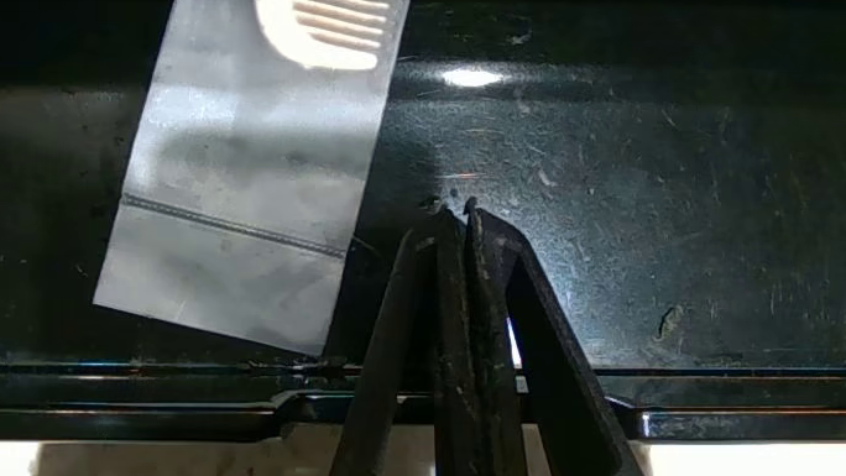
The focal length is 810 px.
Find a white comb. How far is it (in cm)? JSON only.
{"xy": [320, 14], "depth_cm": 13.2}
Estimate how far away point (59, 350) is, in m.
0.132
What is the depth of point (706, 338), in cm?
13.6
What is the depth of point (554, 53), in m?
0.138
